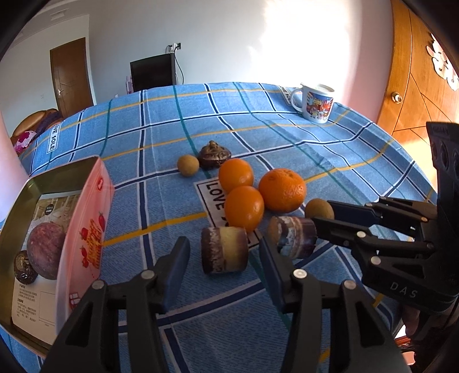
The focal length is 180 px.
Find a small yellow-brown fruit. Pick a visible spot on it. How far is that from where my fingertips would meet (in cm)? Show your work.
Where the fingertips would meet: pixel (224, 242), depth ~ 13.1 cm
Small yellow-brown fruit: pixel (187, 163), depth ~ 19.1 cm
Forward = object depth - fingertip depth = 19.1 - 13.1 = 6.0 cm
Right of the fingertips ~ -4.2 cm
Down from the fingertips ~ -7.1 cm
Straight-line distance = sqrt(forward**2 + right**2 + down**2) = sqrt(6.0**2 + (-4.2)**2 + (-7.1)**2) = 10.2 cm
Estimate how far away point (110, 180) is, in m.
0.173
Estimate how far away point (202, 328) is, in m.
0.091
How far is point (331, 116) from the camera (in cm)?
39.3
